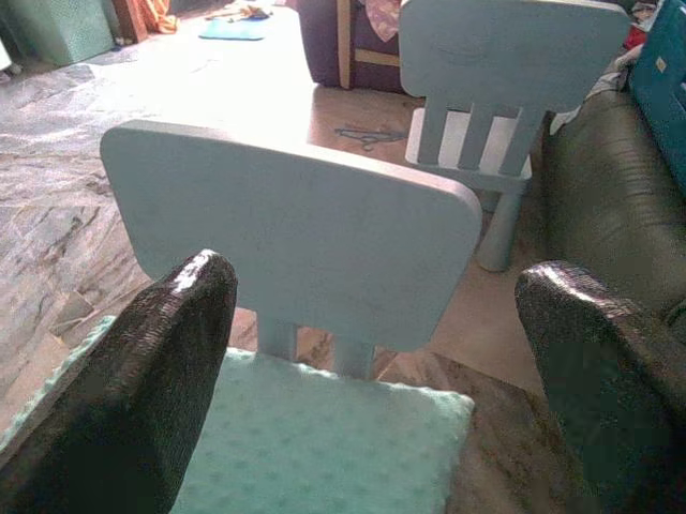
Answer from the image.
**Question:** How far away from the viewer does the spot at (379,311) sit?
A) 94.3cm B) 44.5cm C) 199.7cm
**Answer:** B)

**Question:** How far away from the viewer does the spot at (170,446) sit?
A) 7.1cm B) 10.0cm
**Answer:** A)

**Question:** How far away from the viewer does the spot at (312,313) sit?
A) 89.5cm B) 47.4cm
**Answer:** B)

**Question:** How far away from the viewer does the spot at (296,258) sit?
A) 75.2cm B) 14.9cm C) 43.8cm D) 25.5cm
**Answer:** C)

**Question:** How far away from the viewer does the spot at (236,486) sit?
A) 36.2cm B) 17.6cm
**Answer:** A)

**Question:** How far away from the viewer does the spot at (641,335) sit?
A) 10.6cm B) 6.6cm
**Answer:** B)

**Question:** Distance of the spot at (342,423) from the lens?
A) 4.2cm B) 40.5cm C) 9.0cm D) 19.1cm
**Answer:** B)

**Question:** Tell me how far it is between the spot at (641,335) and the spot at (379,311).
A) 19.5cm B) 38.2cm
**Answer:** B)

